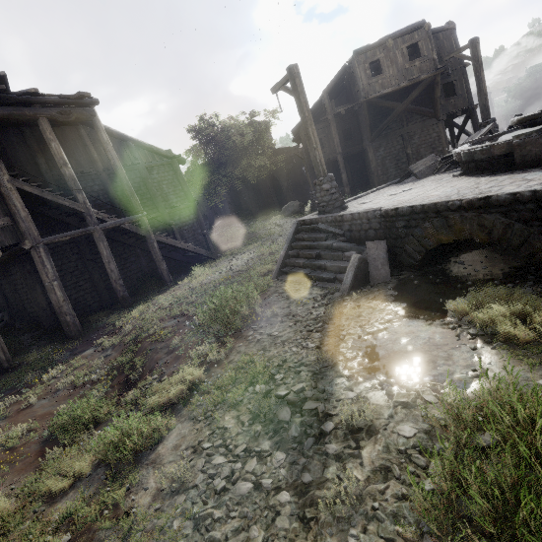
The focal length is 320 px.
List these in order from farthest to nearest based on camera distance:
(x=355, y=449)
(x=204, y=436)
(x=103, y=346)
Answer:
(x=103, y=346), (x=204, y=436), (x=355, y=449)

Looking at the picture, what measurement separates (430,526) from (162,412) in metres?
3.96

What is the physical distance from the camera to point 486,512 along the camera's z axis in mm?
2417

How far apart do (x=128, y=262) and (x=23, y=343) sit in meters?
5.75

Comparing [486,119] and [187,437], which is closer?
[187,437]

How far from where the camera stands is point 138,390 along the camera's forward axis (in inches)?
278

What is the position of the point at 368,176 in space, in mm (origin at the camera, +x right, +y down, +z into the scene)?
(8652, -8424, 28035)

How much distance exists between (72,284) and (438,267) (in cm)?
1510

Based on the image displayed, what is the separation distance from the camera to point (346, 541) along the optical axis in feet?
8.92

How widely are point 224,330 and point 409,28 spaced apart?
22446 mm

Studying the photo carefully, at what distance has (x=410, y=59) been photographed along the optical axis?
23.6 meters

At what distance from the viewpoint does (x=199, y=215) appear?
20647mm

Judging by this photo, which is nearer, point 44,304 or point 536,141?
point 536,141

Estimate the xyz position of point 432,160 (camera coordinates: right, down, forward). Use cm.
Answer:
(643, -444, 1255)

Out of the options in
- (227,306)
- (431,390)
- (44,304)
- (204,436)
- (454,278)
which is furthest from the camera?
(44,304)

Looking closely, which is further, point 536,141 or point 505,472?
point 536,141

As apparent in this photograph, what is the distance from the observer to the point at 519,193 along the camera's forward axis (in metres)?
5.21

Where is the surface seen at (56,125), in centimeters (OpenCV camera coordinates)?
(-1029, -698, 1486)

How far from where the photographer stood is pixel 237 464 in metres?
3.83

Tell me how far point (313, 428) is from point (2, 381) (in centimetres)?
1099

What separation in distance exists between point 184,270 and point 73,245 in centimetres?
579

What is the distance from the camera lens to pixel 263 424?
436cm

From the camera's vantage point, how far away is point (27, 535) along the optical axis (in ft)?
12.3
